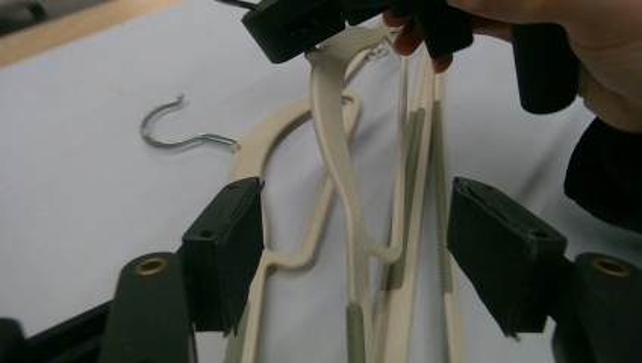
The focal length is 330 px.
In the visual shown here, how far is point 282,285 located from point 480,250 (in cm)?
12.3

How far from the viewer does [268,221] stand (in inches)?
8.06

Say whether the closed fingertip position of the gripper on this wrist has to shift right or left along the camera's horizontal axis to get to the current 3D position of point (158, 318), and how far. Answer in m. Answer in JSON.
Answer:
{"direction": "left", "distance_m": 0.036}

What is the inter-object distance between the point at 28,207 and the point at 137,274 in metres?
0.201

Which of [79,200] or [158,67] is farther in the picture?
[158,67]

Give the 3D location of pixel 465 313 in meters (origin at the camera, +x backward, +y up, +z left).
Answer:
(-0.178, -0.072, -0.078)

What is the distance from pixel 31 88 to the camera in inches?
10.32

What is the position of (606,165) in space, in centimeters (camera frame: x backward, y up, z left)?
(-18.8, 0.9, -16.4)

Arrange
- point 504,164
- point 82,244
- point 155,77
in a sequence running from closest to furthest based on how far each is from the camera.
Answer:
point 82,244, point 504,164, point 155,77

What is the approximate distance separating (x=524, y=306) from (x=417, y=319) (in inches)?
4.53

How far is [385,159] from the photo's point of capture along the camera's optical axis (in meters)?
0.238

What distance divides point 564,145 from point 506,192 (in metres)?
0.077

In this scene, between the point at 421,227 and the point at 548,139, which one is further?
the point at 548,139

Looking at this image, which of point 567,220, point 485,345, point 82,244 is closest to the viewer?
point 485,345

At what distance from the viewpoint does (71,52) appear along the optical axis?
292mm

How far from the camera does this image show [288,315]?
173 millimetres

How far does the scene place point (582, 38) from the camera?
128mm

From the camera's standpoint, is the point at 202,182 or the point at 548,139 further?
the point at 548,139

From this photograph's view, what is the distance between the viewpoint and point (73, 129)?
240mm

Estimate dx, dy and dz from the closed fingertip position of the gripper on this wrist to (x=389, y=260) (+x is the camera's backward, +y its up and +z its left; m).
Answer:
(-0.070, -0.037, -0.029)

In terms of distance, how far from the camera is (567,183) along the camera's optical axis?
21.5 cm

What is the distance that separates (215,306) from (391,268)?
0.135m

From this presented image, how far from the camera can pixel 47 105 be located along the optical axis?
0.253 m

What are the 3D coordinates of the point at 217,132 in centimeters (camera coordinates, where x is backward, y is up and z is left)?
(-24.5, 3.7, 7.8)

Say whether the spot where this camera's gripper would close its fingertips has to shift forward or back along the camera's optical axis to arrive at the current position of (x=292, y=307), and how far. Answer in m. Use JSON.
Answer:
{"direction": "forward", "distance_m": 0.062}

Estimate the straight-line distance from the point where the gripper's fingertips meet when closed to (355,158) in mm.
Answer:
127

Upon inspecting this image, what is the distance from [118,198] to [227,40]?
0.185m
